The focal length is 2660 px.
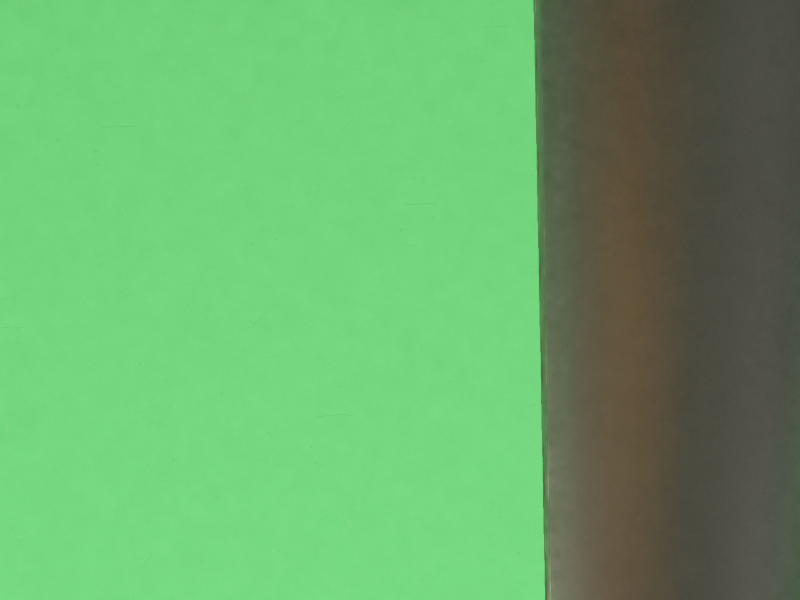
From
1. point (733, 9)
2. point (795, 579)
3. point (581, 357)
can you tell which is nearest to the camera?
point (733, 9)

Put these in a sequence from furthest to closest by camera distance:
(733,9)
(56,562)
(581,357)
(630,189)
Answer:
(56,562), (581,357), (630,189), (733,9)

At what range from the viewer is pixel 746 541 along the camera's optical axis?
2.315ft

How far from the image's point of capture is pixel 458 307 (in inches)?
95.98

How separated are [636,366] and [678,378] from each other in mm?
11

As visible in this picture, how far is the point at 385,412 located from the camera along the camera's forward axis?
2.33 meters

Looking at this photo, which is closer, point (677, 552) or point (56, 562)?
point (677, 552)

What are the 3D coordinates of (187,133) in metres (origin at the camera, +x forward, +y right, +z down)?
(2.578, -0.206, -0.161)

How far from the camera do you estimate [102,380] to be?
7.604 ft

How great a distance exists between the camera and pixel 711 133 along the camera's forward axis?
0.61m

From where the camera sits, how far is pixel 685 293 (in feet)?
2.12

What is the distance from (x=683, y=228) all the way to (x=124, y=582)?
156.5 cm

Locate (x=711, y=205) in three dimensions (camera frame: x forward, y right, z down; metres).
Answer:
(0.628, 0.073, -0.022)

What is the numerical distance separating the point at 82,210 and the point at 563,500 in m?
1.80

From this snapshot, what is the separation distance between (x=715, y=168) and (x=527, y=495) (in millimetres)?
1664

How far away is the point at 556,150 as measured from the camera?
64.4cm

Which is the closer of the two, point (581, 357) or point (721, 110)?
point (721, 110)

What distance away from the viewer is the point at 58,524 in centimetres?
219.0

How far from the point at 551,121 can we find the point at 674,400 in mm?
81

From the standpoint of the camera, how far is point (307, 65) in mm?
2678

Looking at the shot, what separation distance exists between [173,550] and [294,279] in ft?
1.16

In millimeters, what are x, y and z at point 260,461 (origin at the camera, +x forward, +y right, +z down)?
(2267, -119, 137)
